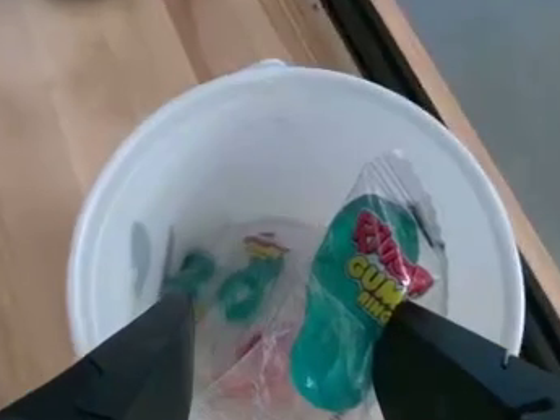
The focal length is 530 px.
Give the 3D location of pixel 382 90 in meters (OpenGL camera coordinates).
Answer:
(0.036, 0.043, -0.194)

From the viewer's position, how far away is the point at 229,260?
0.277m

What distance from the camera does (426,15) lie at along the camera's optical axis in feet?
4.758

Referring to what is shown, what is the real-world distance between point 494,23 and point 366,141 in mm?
1424

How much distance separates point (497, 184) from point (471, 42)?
1.255 m

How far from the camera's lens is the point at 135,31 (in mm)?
335

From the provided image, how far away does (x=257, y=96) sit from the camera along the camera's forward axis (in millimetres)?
200

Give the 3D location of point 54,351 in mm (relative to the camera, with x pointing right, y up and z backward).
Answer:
(-118, -74, -264)

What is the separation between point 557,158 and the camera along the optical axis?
1.325m

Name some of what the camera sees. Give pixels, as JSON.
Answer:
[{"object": "clear wrapper", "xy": [359, 310]}]

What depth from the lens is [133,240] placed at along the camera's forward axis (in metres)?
0.209

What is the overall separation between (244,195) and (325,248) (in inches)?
6.27

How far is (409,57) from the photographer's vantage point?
325 mm

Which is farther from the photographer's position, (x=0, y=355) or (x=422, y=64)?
(x=422, y=64)

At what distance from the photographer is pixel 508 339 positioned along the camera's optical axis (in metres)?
0.167

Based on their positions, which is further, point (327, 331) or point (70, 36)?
point (70, 36)

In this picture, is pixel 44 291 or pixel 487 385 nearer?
pixel 487 385

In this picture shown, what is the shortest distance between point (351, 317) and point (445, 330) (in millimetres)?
19
